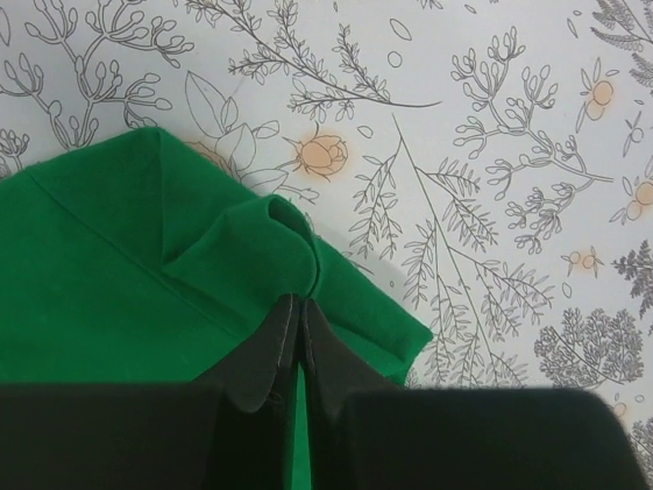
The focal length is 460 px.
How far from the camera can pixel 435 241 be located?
8.19 inches

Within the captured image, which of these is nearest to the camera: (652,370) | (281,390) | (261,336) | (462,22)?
(281,390)

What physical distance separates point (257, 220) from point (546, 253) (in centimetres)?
14.5

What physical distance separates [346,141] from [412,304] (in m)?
0.08

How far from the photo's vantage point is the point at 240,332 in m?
0.18

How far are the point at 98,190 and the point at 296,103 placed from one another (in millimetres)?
81

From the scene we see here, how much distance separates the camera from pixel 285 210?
173mm

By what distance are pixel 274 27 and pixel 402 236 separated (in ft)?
0.33

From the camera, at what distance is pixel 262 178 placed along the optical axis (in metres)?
0.18

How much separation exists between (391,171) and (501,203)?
0.06m

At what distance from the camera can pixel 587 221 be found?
227 mm

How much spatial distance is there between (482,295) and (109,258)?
0.543 ft

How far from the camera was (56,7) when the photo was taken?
151 mm

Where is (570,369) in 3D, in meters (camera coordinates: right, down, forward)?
(0.129, 0.066, 0.245)

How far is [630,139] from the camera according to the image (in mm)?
223

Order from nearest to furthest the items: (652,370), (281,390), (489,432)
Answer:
(489,432), (281,390), (652,370)

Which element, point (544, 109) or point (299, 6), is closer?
point (299, 6)

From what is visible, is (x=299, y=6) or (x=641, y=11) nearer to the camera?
(x=299, y=6)

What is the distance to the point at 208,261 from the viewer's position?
0.551 feet

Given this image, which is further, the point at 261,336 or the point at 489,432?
the point at 261,336

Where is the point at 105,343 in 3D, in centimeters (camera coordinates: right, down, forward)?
(-8.5, 3.8, 17.0)

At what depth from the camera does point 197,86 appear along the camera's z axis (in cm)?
16.9

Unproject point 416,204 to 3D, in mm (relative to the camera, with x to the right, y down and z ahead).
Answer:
(39, -18, 202)
